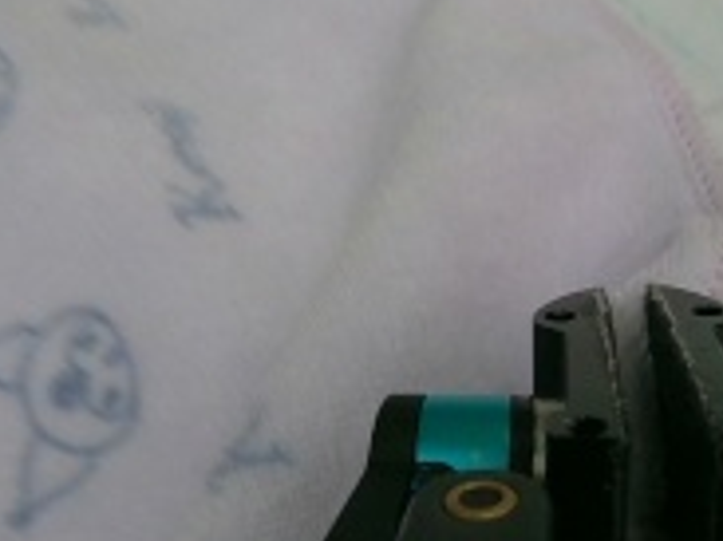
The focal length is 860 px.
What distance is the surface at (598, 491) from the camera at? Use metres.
0.075 m
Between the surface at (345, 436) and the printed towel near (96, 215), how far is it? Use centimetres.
6.9 cm
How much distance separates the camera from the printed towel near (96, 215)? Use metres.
0.159 m
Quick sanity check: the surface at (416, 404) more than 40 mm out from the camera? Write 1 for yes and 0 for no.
1
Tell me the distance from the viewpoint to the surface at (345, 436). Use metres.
0.113 m
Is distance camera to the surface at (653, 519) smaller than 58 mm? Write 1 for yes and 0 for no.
0
